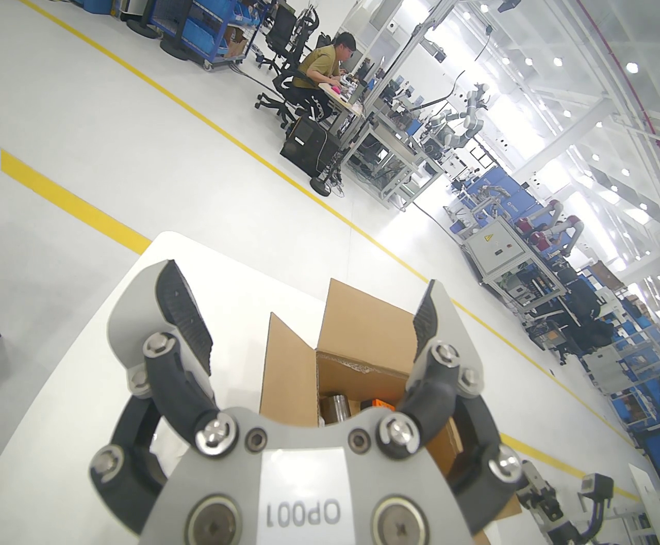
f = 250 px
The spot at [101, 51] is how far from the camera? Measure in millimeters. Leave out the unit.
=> 1846
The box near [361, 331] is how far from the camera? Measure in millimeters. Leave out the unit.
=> 428
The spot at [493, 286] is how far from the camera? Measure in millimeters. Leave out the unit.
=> 4084
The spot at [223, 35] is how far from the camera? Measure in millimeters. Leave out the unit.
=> 2688
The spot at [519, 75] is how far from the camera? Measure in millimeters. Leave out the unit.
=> 5289
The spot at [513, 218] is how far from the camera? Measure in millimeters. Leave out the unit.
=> 5251
